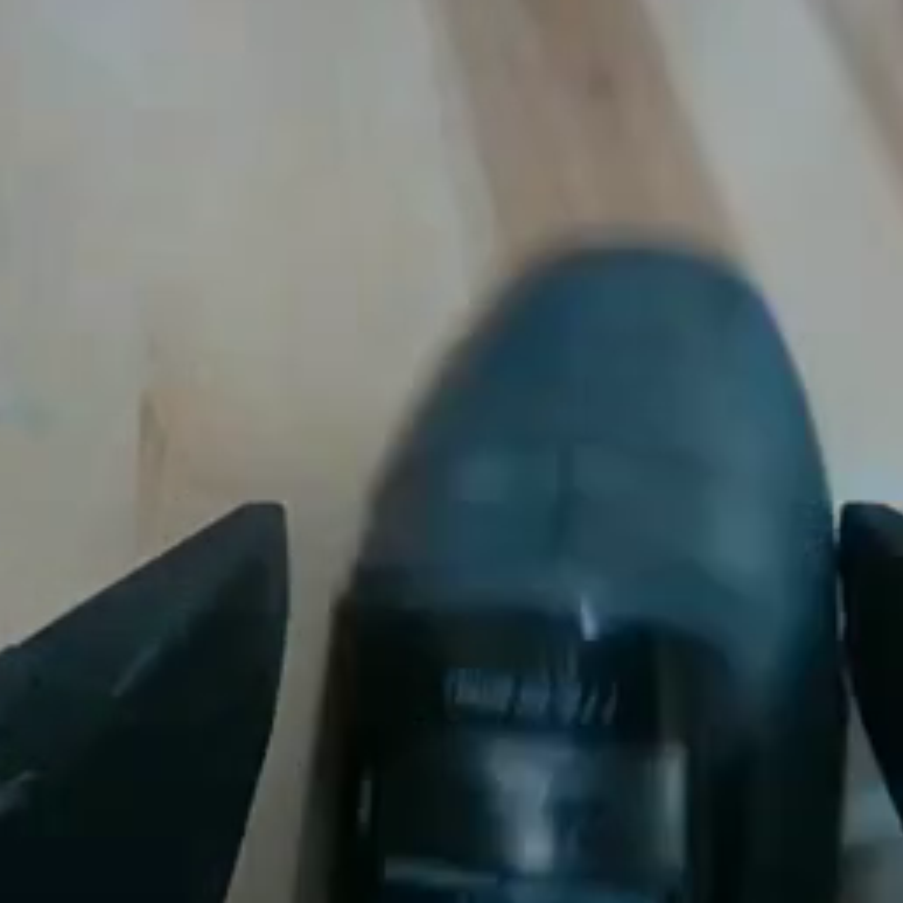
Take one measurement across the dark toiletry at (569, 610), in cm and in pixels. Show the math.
Real span ~ 4.3 cm
Opposite edges: (337, 610), (838, 610)
Span in the image = 838 - 337 = 501 px
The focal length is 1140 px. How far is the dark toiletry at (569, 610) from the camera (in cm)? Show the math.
Depth = focal length * real span / span in the image = 1140 * 4.3 / 501 = 9.8 cm
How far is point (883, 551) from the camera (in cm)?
9.6
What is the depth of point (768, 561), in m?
0.095
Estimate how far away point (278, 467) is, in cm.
14.2
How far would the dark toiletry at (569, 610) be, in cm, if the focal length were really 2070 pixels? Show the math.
Depth = focal length * real span / span in the image = 2070 * 4.3 / 501 = 17.8 cm
